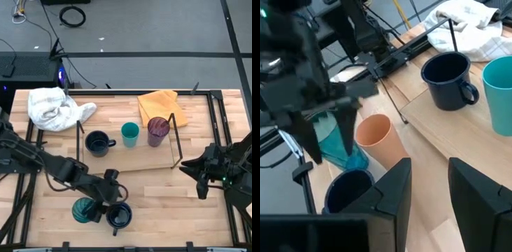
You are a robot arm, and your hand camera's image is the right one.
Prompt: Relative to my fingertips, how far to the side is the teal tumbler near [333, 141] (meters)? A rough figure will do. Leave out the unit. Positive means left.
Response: +0.16

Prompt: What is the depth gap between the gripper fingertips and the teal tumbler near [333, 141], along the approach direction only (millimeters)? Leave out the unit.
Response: 306

